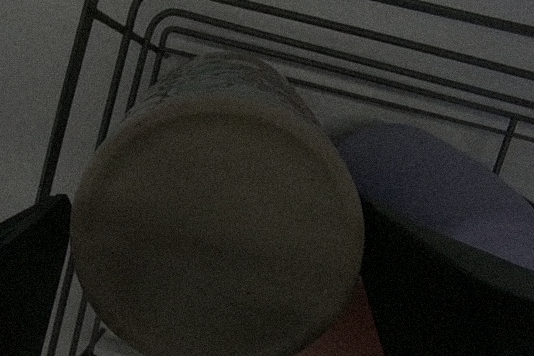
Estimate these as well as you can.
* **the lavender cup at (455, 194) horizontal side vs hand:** right
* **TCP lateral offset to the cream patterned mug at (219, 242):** right 0.4 cm
